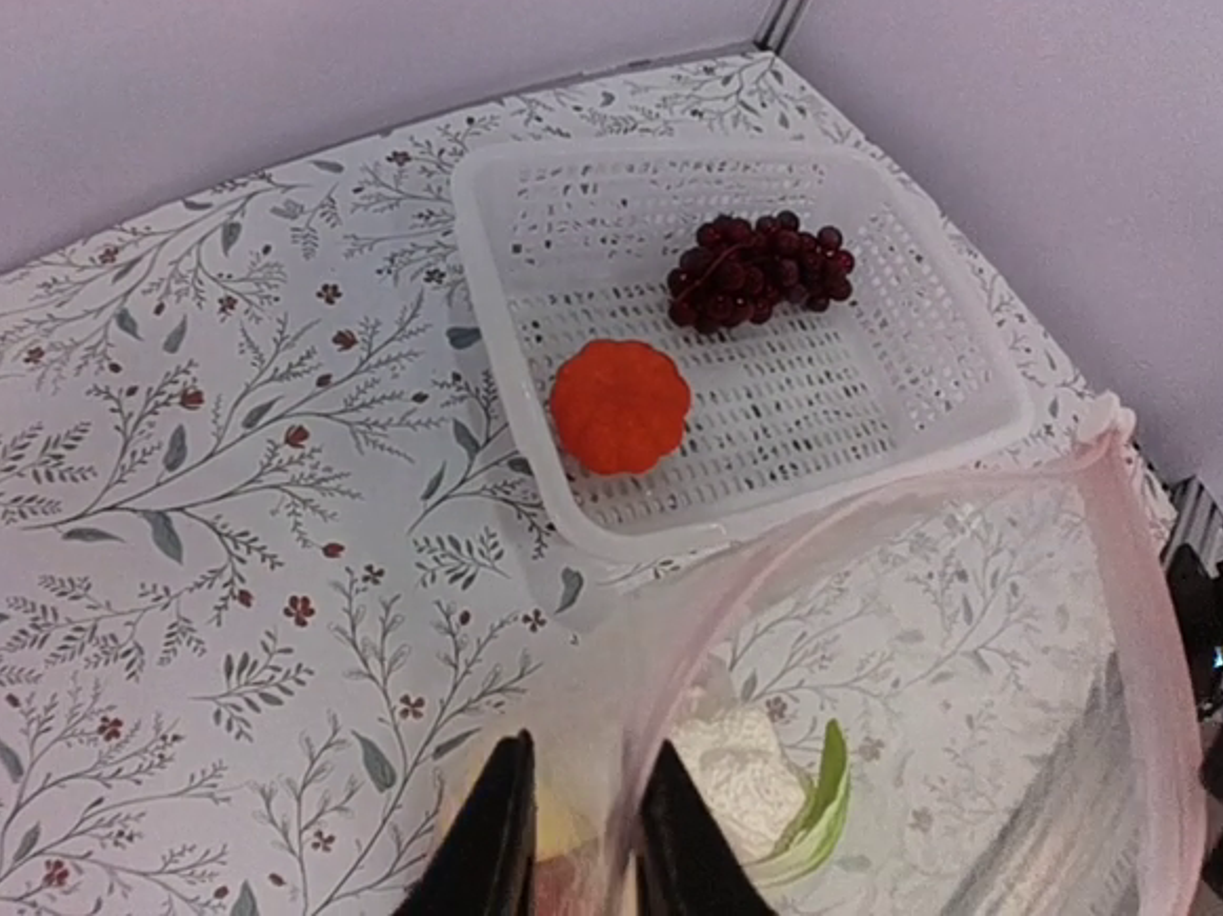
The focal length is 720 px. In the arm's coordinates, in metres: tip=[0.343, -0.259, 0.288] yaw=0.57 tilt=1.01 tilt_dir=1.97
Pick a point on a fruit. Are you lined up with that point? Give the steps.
Fruit: at (619, 405)
Going straight down, the gripper lands at: (447, 779)
Offset right in the image: about 0.076 m
Offset up in the image: about 0.195 m
Image right, in the arm's axes = (cos(yaw), sin(yaw)) = (cos(0.57), sin(0.57)) = (0.842, 0.540)
Image up, in the arm's axes = (-sin(yaw), cos(yaw)) = (-0.540, 0.842)
Move = offset right * image right + offset up * image up = 0.076 * (0.842, 0.540) + 0.195 * (-0.540, 0.842) = (-0.041, 0.205) m
Goal = tip + move = (0.343, -0.259) + (-0.041, 0.205) = (0.302, -0.054) m
Distance to move = sqrt((-0.041)^2 + 0.205^2) = 0.209 m
Lined up (within 0.02 m)? 0.209 >= 0.02, so no
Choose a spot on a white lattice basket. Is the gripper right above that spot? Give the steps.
White lattice basket: at (815, 409)
Going straight down, the gripper lands at: (447, 779)
Offset right in the image: about 0.246 m
Offset up in the image: about 0.250 m
Image right, in the arm's axes = (cos(yaw), sin(yaw)) = (cos(0.57), sin(0.57)) = (0.842, 0.540)
Image up, in the arm's axes = (-sin(yaw), cos(yaw)) = (-0.540, 0.842)
Move = offset right * image right + offset up * image up = 0.246 * (0.842, 0.540) + 0.250 * (-0.540, 0.842) = (0.072, 0.343) m
Goal = tip + move = (0.343, -0.259) + (0.072, 0.343) = (0.415, 0.084) m
Distance to move = sqrt(0.072^2 + 0.343^2) = 0.350 m
Lined up (within 0.02 m)? 0.350 >= 0.02, so no
